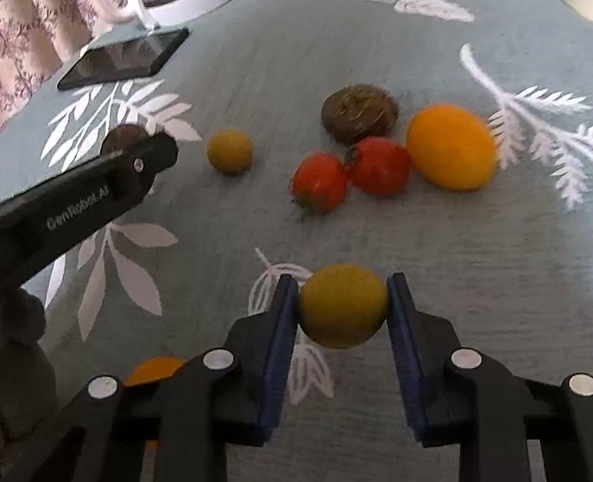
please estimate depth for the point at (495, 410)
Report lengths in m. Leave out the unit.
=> 0.060
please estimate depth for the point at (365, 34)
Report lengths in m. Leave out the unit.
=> 0.267
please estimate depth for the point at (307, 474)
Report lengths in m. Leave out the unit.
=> 0.126
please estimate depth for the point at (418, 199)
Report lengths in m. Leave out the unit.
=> 0.179
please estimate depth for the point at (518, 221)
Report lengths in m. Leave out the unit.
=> 0.156
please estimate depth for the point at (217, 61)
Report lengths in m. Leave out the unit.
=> 0.301
